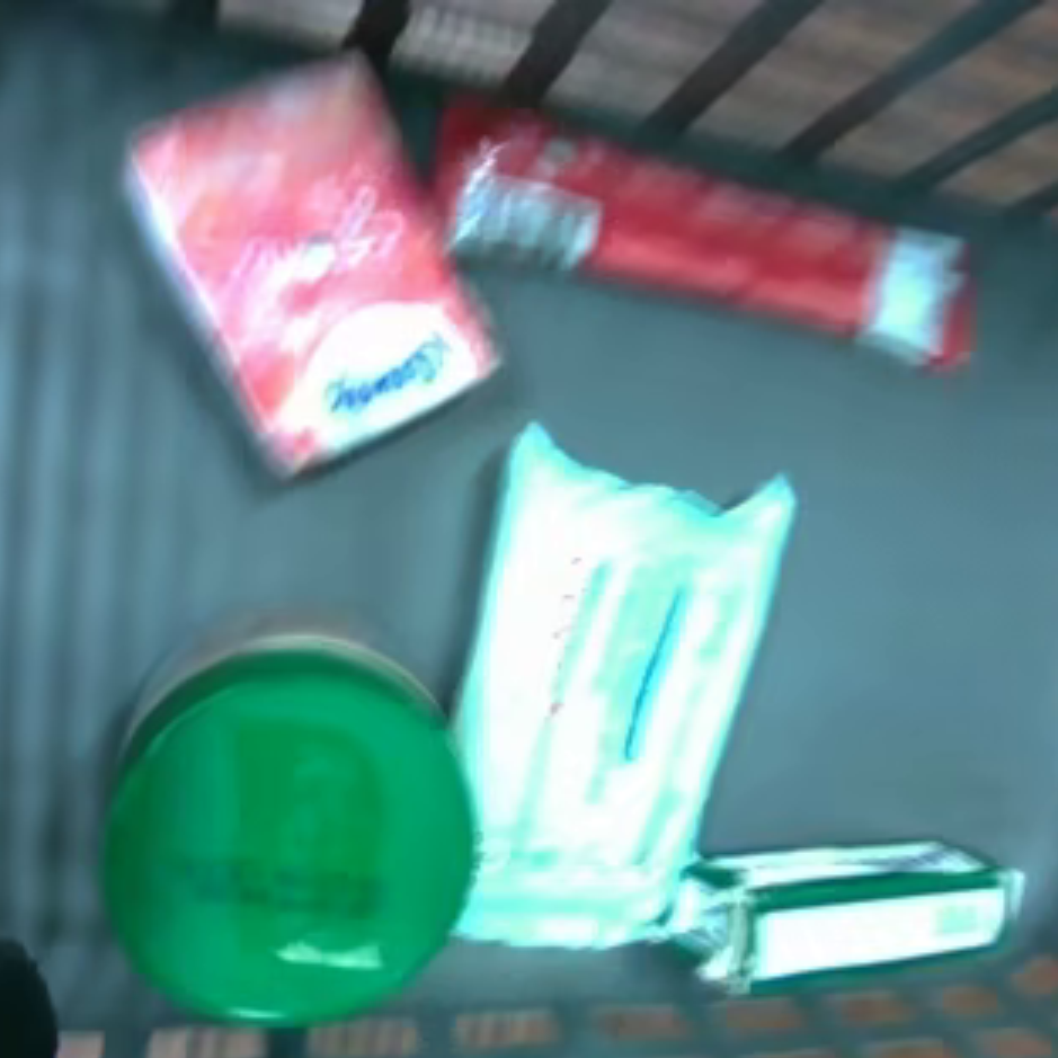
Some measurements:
The green-lidded jar lies, in relation to the packet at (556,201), on the left side of it in the image.
Horizontal move in the image needed to bring the package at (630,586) to the green-lidded jar: left.
For the packet versus the package in the camera frame, the vertical direction is up.
Vertical direction in the photo, the packet to the green-lidded jar: down.
